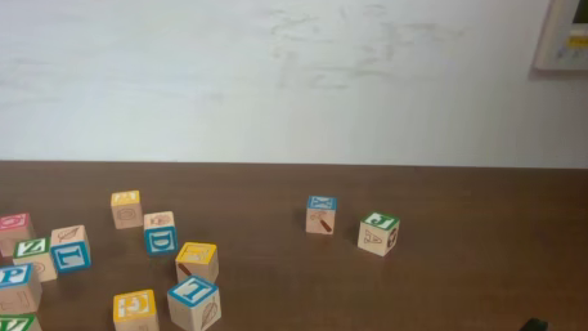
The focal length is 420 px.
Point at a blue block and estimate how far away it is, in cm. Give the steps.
Position in the image: (160, 237)
Opposite edges: (146, 243), (177, 238)
Apparent span = √((177 − 146)² + (243 − 238)²) = 31 px
Physical span ≈ 3.1 cm
Distance = focal length × physical span / apparent span = 420 × 3.1 / 31 = 42.0 cm
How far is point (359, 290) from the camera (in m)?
0.382
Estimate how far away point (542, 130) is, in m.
0.603
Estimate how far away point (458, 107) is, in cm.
59.0
